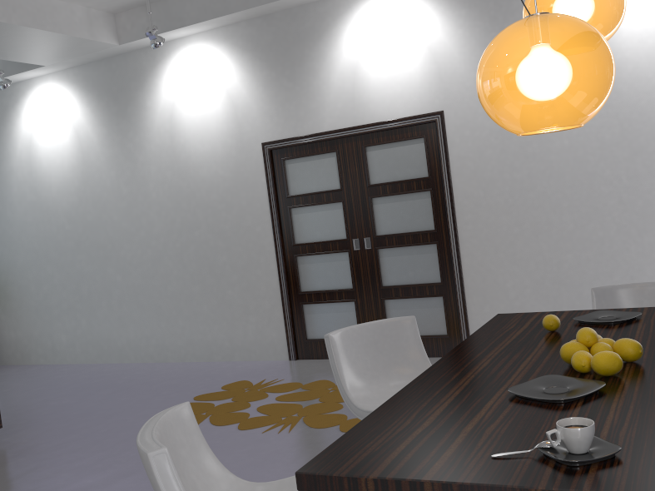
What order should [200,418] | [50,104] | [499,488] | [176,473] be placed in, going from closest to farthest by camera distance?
[499,488] < [176,473] < [200,418] < [50,104]

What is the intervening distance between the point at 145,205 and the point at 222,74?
1.60 metres

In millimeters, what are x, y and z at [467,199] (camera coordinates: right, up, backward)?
(1144, 379, -6065)

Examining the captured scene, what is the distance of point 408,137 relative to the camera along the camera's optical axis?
625 centimetres

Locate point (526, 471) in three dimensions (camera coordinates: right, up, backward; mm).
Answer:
(426, -484, -1597)

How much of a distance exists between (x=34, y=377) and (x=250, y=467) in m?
4.44

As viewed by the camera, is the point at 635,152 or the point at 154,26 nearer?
the point at 635,152

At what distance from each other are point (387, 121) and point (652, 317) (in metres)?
3.60

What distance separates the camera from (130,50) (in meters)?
7.36

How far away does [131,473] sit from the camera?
428 centimetres

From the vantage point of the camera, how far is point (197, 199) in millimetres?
7249

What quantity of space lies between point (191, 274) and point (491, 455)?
594cm

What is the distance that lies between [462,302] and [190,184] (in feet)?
9.59

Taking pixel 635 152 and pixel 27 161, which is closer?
pixel 635 152

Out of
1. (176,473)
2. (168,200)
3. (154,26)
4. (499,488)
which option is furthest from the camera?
(168,200)

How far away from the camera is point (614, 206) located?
220 inches

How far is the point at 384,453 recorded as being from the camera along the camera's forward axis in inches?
71.2

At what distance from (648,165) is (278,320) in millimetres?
3463

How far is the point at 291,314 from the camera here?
6935 mm

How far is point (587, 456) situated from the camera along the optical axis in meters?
1.60

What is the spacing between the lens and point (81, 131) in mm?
7825

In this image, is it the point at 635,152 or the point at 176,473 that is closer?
the point at 176,473

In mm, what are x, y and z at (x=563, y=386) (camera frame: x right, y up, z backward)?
(690, -413, -2183)
